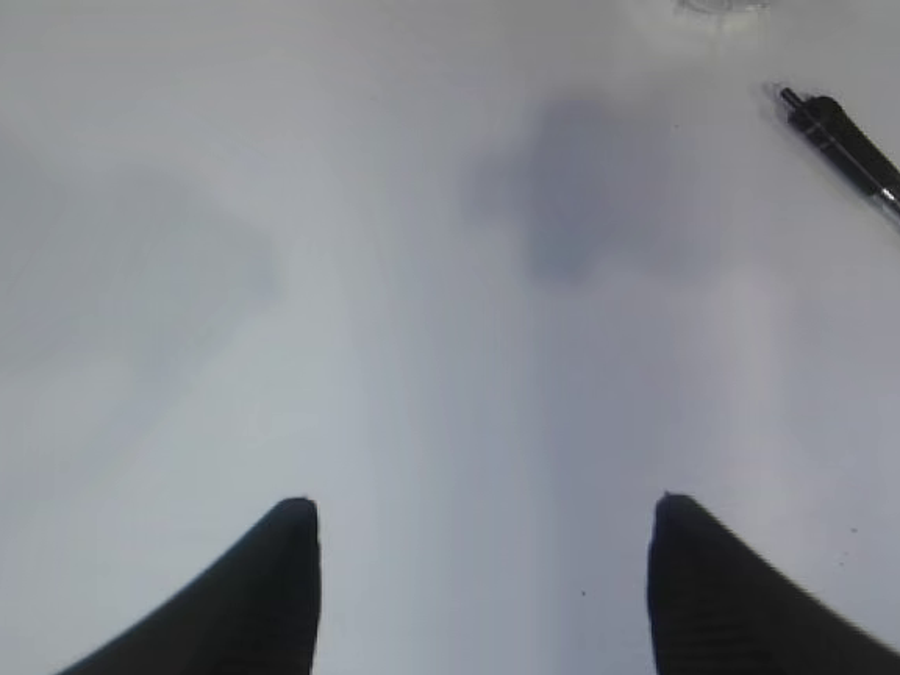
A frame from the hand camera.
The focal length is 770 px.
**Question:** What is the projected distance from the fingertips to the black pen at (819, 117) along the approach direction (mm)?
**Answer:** 194 millimetres

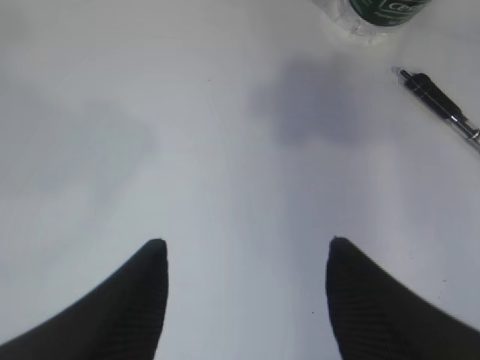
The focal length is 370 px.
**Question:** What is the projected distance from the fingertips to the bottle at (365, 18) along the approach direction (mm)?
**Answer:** 196 millimetres

